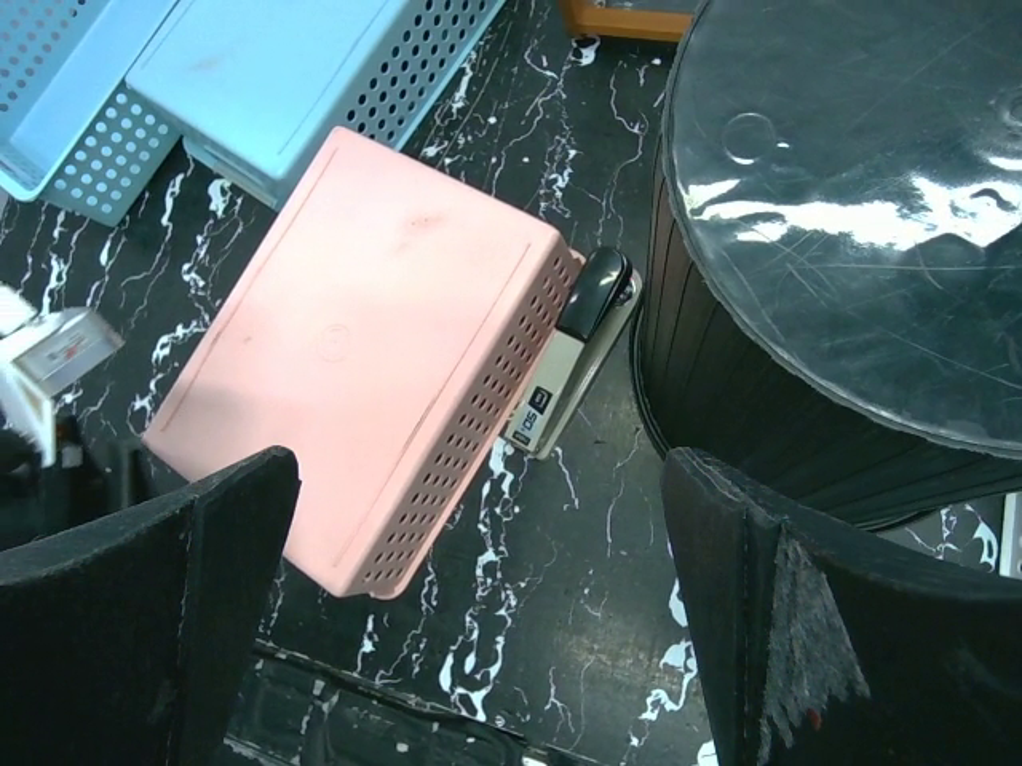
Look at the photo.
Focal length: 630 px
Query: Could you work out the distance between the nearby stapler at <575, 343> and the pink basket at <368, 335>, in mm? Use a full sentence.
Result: The actual distance between the nearby stapler at <575, 343> and the pink basket at <368, 335> is close to 135 mm.
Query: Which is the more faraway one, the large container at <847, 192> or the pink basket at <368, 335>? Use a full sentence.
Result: When the large container at <847, 192> and the pink basket at <368, 335> are compared by camera distance, the farther is the pink basket.
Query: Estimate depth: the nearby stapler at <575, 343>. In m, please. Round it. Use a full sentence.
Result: Seen from the camera, the nearby stapler at <575, 343> lies at a depth of 0.41 m.
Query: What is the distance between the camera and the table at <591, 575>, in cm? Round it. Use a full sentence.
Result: Along the camera's viewing axis, the table at <591, 575> is 43 cm out.
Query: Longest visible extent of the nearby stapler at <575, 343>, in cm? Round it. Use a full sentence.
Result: End to end, the nearby stapler at <575, 343> spans about 14 cm.
